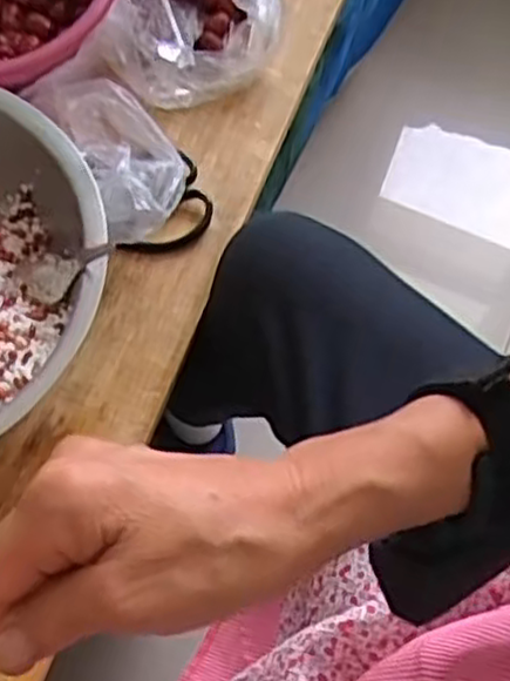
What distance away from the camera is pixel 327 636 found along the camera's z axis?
424mm

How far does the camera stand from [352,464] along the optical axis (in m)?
0.272

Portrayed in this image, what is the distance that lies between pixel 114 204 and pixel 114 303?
0.074m

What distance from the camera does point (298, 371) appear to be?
1.771ft

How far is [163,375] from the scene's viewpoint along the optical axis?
23.93 inches

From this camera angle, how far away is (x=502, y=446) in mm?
285

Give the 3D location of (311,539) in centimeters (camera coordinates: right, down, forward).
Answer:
(1.8, 6.3, 26.1)

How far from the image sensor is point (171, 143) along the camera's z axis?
0.662m

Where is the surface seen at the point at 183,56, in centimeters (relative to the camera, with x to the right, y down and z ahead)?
(-5.8, -22.4, 67.3)

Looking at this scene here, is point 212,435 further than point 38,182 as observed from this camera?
Yes

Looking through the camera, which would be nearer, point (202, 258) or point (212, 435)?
point (202, 258)

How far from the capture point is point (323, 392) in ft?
1.760

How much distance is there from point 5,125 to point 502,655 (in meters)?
0.481

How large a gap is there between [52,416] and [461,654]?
0.339 m

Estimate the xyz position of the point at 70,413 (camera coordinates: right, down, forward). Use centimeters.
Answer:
(-13.3, 5.3, 58.8)

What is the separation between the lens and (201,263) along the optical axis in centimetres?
65.1

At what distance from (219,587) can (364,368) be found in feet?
1.014

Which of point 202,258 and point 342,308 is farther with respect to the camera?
point 202,258

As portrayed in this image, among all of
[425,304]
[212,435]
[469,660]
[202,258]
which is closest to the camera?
[469,660]

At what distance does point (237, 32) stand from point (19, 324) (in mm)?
341

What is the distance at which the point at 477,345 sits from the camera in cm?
55.5

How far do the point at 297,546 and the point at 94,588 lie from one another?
0.212ft

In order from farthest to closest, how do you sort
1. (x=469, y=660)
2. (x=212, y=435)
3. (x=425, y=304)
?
(x=212, y=435)
(x=425, y=304)
(x=469, y=660)
